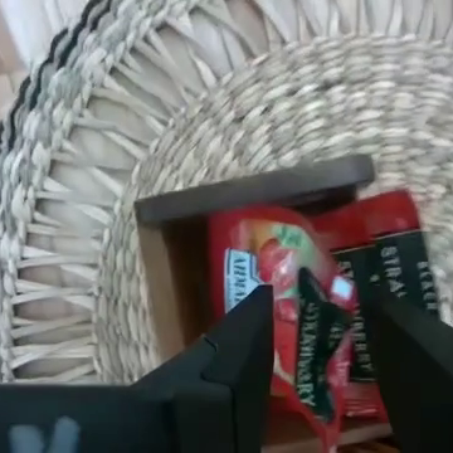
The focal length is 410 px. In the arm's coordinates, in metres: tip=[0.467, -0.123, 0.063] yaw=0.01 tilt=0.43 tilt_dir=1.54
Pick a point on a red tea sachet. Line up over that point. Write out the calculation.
Red tea sachet: at (282, 267)
Going straight down, the gripper lands at: (316, 295)
Error right in the picture: about -0.010 m
Error up in the picture: about 0.008 m
Picture right, in the arm's axes = (cos(yaw), sin(yaw)) = (cos(0.01), sin(0.01)) = (1.000, 0.010)
Picture up, in the arm's axes = (-sin(yaw), cos(yaw)) = (-0.010, 1.000)
Move = error right * picture right + error up * picture up = -0.010 * (1.000, 0.010) + 0.008 * (-0.010, 1.000) = (-0.010, 0.008) m
Target = tip + move = (0.467, -0.123) + (-0.010, 0.008) = (0.457, -0.115) m
Length of the move = sqrt((-0.010)^2 + 0.008^2) = 0.013 m
Lined up before the move (within 0.02 m)? 0.013 < 0.02, so yes
